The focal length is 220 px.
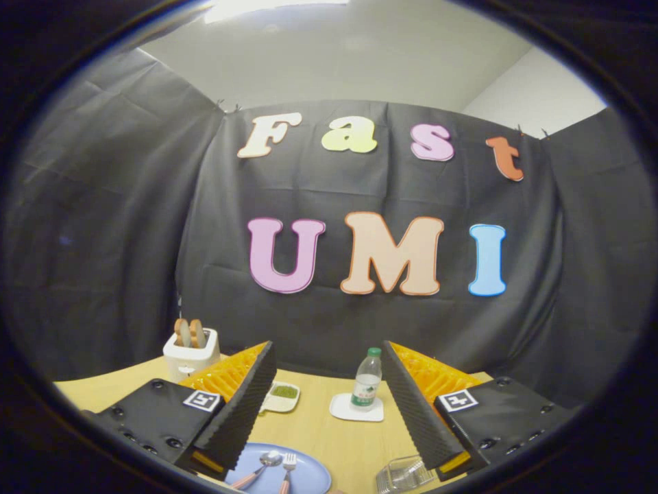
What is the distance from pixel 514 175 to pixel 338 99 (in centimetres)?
96.4

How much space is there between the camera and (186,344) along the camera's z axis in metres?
0.419

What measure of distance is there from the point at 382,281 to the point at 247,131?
1.037 metres

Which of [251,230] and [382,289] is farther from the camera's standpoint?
[251,230]

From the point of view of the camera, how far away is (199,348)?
431mm

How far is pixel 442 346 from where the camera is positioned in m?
0.629

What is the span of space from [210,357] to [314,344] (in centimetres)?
38.7

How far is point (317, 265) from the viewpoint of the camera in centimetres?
74.7

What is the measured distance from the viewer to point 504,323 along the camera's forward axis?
58.3 cm

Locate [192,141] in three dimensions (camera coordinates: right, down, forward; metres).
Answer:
(-0.707, -0.632, 0.882)

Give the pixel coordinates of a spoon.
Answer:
[271, 458]

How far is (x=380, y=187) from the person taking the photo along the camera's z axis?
78.1 cm

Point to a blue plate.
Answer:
[311, 474]

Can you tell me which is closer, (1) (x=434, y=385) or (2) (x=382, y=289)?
(1) (x=434, y=385)

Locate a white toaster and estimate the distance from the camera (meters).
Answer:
(191,353), 0.374 meters

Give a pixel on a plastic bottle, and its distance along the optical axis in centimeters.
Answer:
[367, 379], 41.7 centimeters

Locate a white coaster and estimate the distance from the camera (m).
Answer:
[354,413], 0.401 m

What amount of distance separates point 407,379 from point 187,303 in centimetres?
97.7

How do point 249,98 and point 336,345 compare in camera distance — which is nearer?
point 336,345

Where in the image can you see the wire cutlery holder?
(404, 474)

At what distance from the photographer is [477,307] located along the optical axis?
0.629 meters

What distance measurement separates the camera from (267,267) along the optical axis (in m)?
0.772

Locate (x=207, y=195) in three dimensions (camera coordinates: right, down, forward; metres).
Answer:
(-0.542, -0.269, 0.875)
